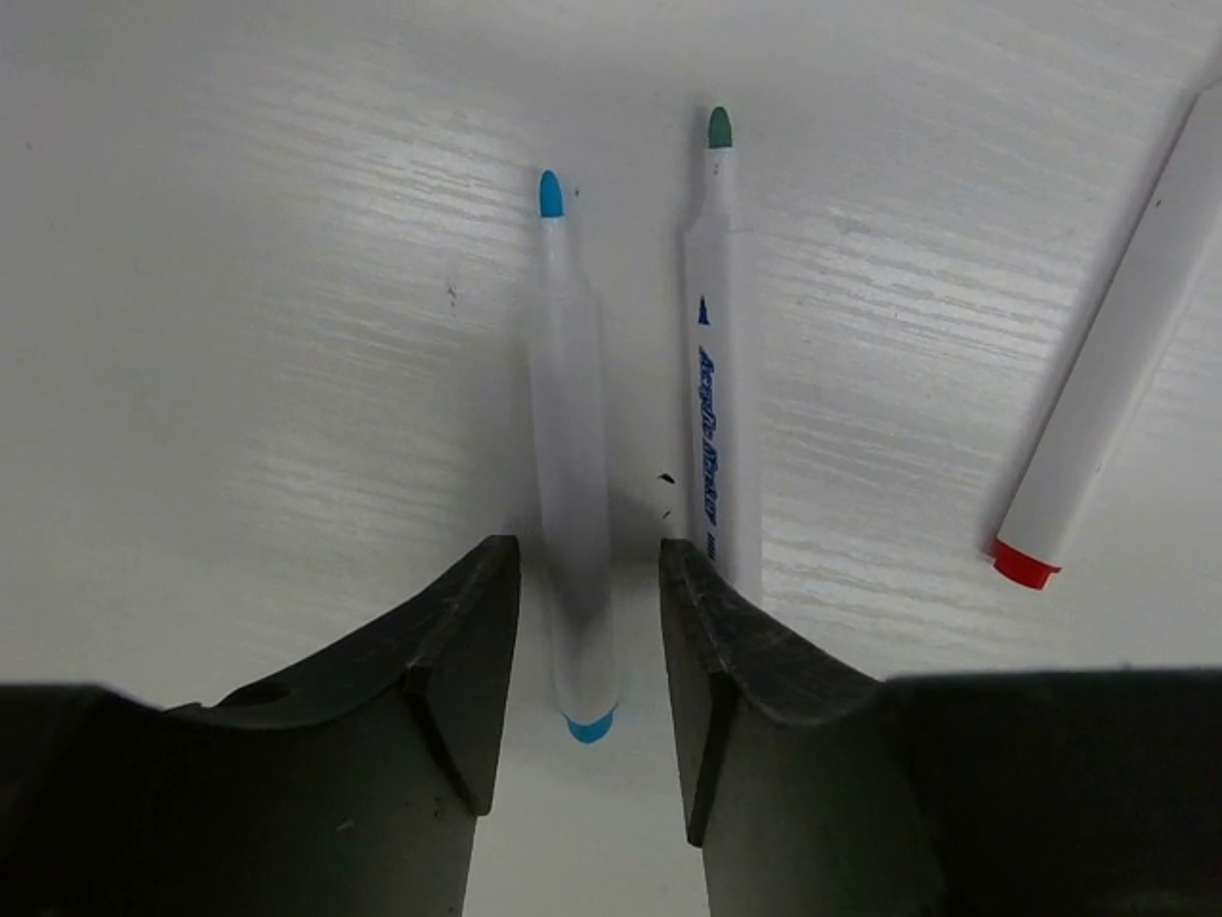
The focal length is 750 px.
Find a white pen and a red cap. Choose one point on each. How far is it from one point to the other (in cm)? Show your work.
White pen: pixel (722, 306), depth ≈ 13.4 cm
Red cap: pixel (1020, 568), depth ≈ 14.9 cm
Difference across the image ≈ 7.9 cm
Depth difference = 14.9 - 13.4 = 1.5 cm
Distance = √(difference across the image² + depth difference²) = √(7.9² + 1.5²) = 8.0 cm
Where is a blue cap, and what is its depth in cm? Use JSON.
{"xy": [587, 734], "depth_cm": 16.4}
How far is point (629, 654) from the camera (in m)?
0.160
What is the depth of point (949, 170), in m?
0.128
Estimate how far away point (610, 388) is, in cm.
14.0
